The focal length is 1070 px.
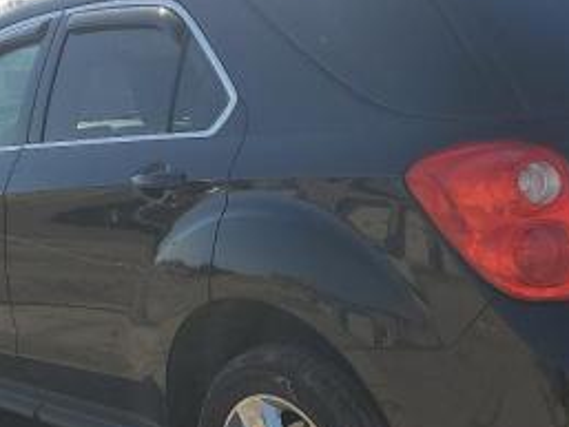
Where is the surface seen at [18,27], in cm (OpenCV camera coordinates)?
(-96, -67, 398)

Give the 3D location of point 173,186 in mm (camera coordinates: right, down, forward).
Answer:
(-306, -73, 3014)

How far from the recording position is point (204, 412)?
3010mm

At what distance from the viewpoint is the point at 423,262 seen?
2379 mm

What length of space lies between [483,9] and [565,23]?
0.22 meters

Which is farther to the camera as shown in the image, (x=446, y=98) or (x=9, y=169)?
(x=9, y=169)

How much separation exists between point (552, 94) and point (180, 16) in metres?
1.22

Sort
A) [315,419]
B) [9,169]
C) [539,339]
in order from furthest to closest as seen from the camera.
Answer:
1. [9,169]
2. [315,419]
3. [539,339]

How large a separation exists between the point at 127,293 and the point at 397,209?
1.08 metres

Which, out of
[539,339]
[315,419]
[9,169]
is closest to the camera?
[539,339]

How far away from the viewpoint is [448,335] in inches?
92.4

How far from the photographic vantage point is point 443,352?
7.72ft

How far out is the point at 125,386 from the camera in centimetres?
332

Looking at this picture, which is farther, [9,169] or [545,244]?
[9,169]

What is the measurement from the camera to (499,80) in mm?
2440

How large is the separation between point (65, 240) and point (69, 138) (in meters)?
0.35

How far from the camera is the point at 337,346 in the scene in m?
2.56

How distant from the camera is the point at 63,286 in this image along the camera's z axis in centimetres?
349

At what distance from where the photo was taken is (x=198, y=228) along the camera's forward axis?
2.92 metres

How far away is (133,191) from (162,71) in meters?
0.38

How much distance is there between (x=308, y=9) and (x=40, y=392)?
68.2 inches

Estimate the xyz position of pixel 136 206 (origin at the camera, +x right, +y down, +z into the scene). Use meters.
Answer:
(-0.43, -0.02, 3.14)

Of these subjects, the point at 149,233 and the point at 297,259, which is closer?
the point at 297,259
